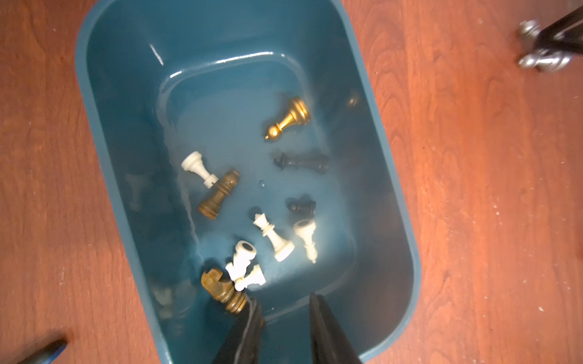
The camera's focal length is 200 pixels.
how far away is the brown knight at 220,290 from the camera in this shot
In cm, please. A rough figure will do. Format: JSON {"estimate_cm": 16}
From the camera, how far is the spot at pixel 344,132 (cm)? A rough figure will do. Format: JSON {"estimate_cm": 17}
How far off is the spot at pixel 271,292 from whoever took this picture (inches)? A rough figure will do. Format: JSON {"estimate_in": 7}
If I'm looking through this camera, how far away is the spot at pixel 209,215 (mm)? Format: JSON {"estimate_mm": 164}
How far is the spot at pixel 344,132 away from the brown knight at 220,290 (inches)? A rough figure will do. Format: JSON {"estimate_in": 6}
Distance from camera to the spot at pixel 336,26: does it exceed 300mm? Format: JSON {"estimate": false}
